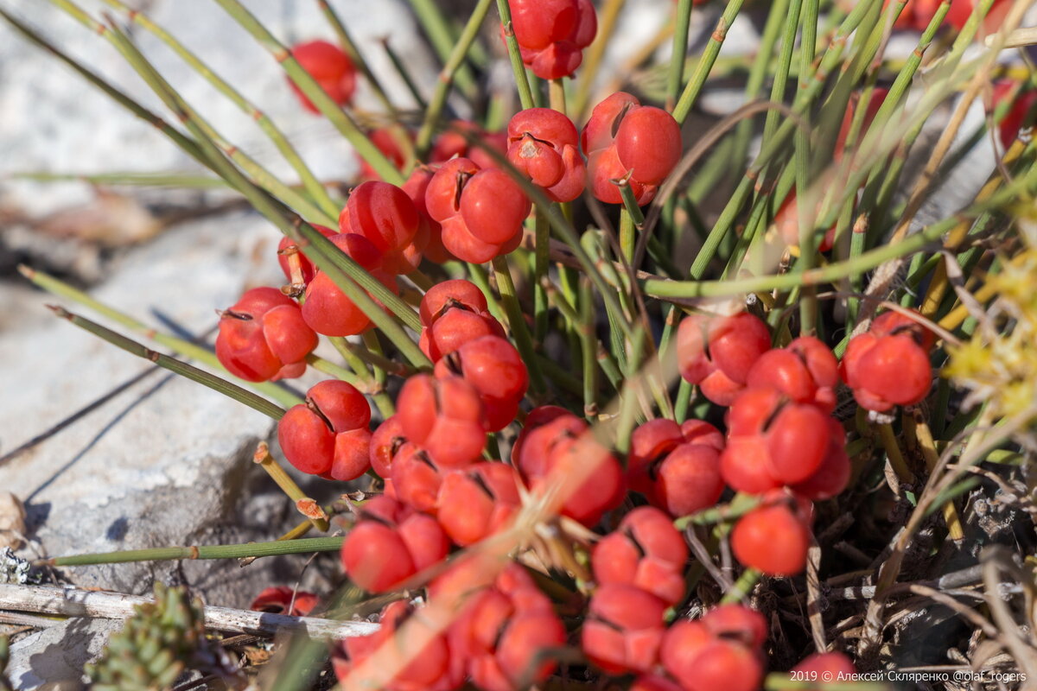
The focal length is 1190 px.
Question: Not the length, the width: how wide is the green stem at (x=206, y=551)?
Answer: Just about 0.1 cm.

